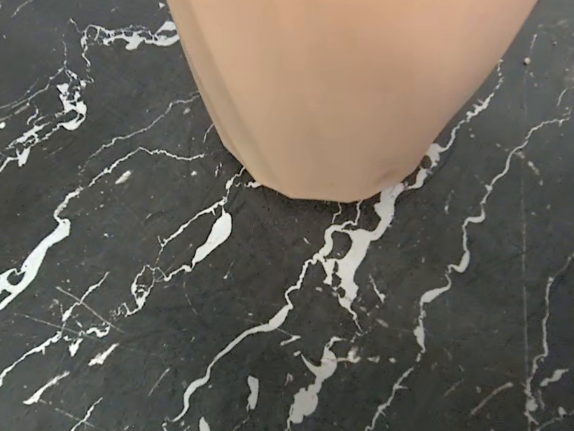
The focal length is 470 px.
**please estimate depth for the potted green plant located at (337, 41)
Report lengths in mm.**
It's 128mm away.

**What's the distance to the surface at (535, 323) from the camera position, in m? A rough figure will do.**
It's 0.19m away.

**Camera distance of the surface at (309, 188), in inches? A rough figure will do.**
About 8in from the camera.

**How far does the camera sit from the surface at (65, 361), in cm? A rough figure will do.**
Looks like 18cm.

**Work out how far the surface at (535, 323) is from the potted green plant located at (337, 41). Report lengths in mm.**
approx 135mm

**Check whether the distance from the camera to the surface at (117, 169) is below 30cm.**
Yep

